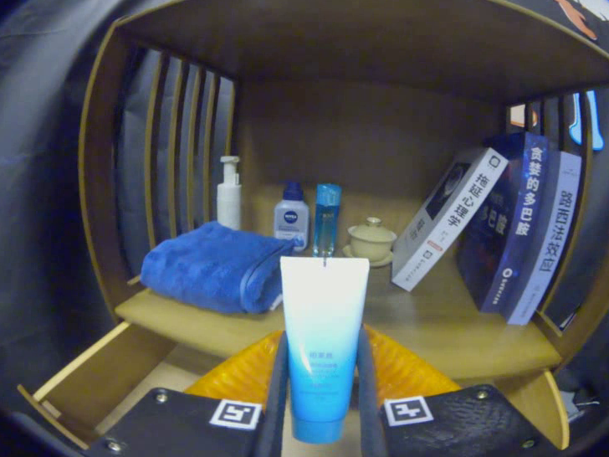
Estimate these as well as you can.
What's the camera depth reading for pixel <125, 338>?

About 25.8 centimeters.

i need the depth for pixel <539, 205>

About 22.9 centimeters.

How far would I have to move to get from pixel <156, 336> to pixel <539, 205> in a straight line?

About 51.9 centimeters.

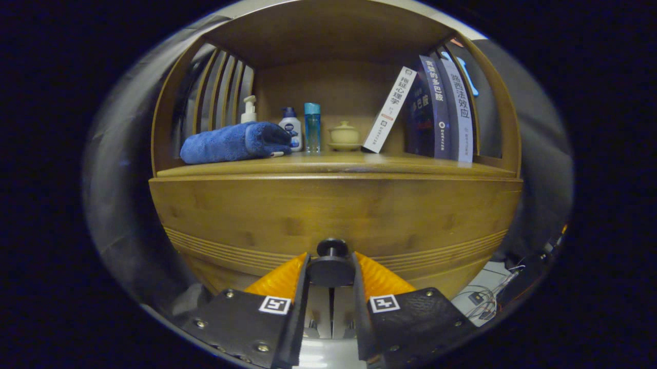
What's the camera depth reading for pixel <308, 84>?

About 57.5 centimeters.

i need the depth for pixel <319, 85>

About 57.6 centimeters.

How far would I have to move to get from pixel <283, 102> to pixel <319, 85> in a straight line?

About 17.4 centimeters.

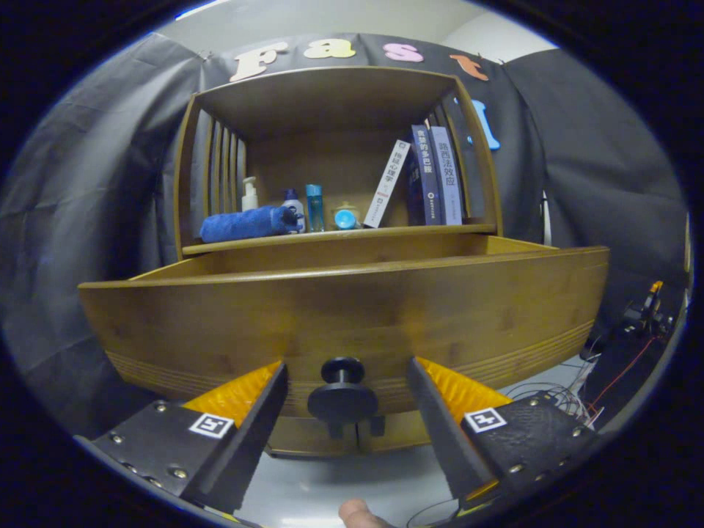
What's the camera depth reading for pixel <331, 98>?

About 44.4 centimeters.

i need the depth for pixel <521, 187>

About 73.2 centimeters.

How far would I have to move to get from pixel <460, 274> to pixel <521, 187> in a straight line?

About 92.5 centimeters.

